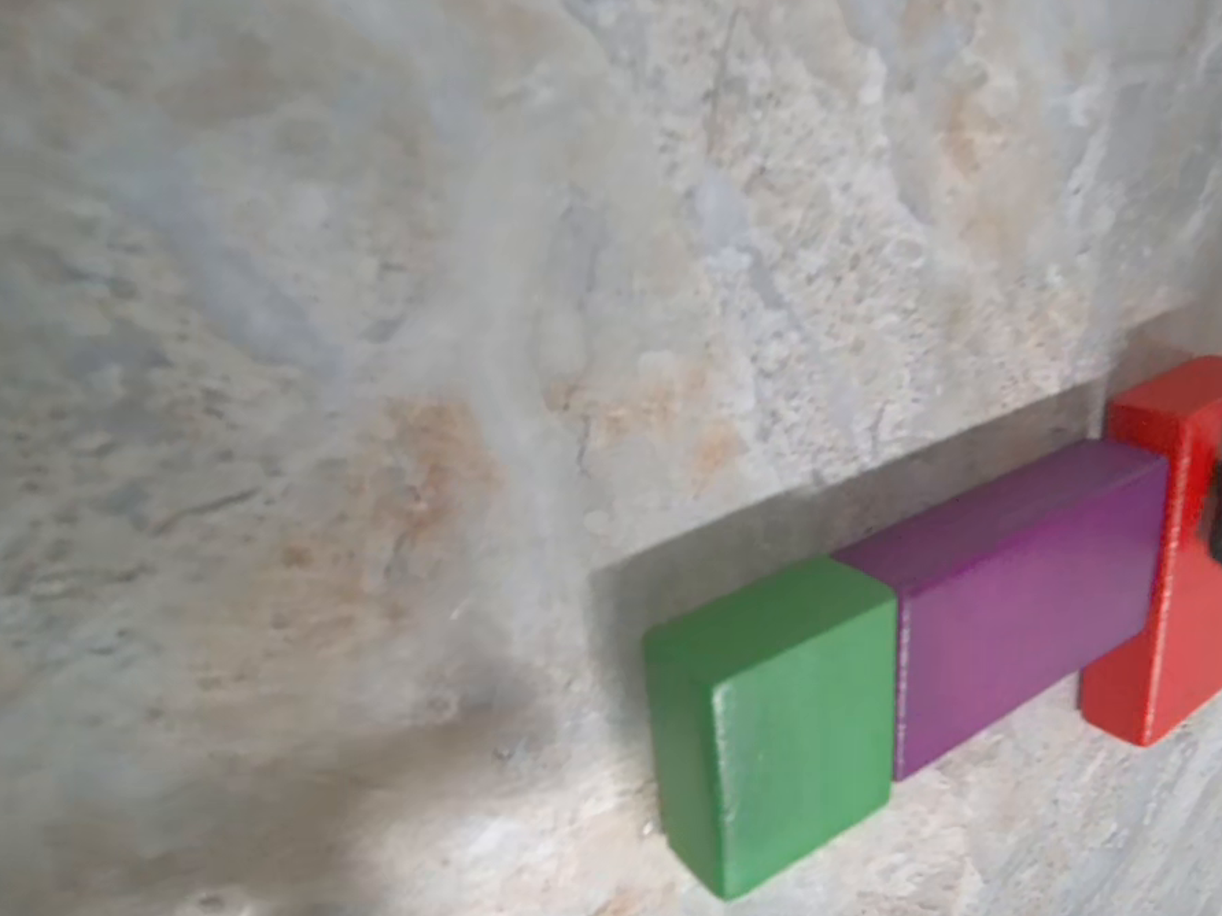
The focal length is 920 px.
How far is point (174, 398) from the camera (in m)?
0.07
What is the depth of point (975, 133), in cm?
11.3
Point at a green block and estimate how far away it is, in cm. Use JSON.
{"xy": [774, 669], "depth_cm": 10.3}
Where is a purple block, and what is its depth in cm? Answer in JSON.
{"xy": [1021, 572], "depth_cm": 12.4}
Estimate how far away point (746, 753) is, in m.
0.10
